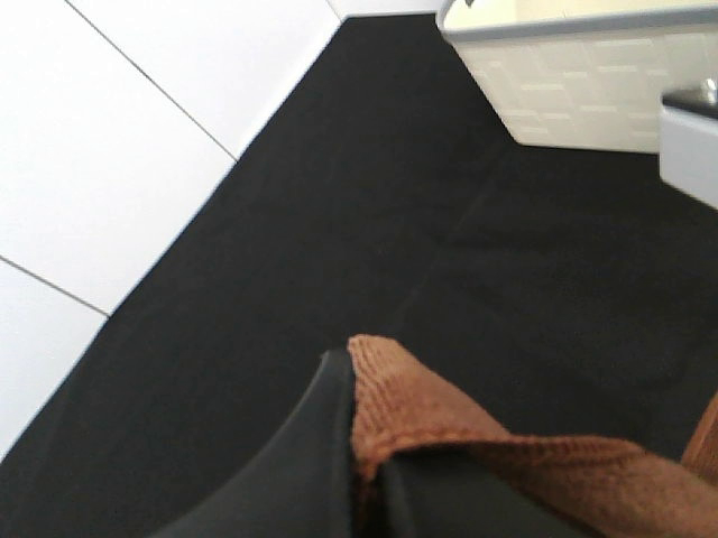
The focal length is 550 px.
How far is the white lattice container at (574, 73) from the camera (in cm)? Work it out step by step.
Physical span: about 25.5 cm
Edges: (473, 76), (707, 76)
Span in the image = 707 - 473 = 234 px
Distance from the camera = focal length * physical span / span in the image = 550 * 25.5 / 234 = 59.9 cm
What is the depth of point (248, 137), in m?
1.195
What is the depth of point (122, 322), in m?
1.086
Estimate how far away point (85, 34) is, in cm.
96.2
